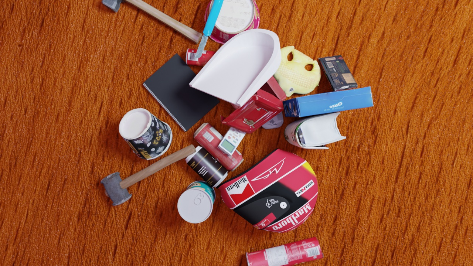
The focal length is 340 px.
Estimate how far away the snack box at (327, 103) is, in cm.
97.5
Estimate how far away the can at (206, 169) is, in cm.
106.3
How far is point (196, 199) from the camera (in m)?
0.979
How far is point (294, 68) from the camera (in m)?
1.032
